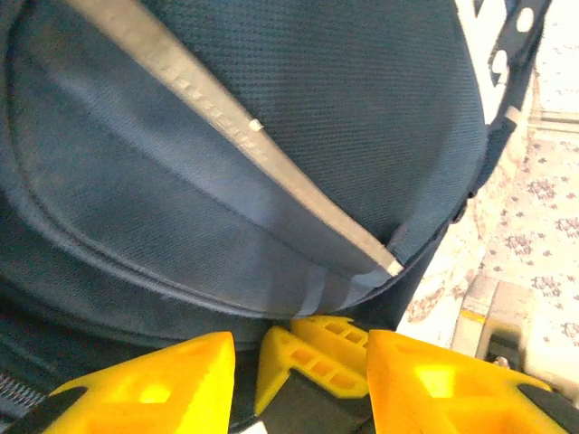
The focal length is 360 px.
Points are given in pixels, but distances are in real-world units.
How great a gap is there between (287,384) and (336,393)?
0.076 feet

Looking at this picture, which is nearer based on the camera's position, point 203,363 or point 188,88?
point 203,363

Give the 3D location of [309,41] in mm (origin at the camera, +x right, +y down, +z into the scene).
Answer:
(5, -58, 117)

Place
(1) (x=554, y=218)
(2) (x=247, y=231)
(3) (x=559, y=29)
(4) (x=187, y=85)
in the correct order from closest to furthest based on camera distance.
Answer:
1. (4) (x=187, y=85)
2. (2) (x=247, y=231)
3. (3) (x=559, y=29)
4. (1) (x=554, y=218)

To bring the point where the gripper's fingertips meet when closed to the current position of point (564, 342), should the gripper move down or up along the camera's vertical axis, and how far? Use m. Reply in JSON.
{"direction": "down", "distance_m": 0.173}

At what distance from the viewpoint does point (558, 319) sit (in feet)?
1.96

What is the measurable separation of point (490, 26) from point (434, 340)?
490 millimetres

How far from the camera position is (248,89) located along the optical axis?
4.25 inches

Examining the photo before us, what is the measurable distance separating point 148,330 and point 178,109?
3.54 inches

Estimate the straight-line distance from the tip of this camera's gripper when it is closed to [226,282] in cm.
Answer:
5.5

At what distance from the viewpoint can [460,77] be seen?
0.18 metres

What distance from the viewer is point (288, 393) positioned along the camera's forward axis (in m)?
0.16

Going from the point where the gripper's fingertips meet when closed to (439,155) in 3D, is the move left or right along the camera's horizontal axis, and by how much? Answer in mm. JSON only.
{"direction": "right", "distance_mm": 80}

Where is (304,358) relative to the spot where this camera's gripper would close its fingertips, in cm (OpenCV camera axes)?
(0.4, 3.4, 8.0)

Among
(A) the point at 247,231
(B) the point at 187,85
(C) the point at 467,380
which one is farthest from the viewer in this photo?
(A) the point at 247,231

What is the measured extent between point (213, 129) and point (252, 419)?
15.0 centimetres

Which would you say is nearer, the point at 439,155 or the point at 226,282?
the point at 226,282

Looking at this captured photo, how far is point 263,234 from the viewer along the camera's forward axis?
0.14 m

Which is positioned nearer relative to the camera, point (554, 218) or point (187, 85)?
point (187, 85)

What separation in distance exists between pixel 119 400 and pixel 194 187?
6.9 cm

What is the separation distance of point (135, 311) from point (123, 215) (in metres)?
0.05

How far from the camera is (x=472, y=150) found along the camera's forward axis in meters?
0.22

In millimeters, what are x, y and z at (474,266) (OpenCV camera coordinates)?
(313, 84, 611)

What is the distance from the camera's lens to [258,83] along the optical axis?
0.11 m

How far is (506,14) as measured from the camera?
223mm

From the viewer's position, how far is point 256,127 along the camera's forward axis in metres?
0.11

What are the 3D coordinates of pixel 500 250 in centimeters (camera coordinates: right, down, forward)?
(39.7, 6.2, 67.6)
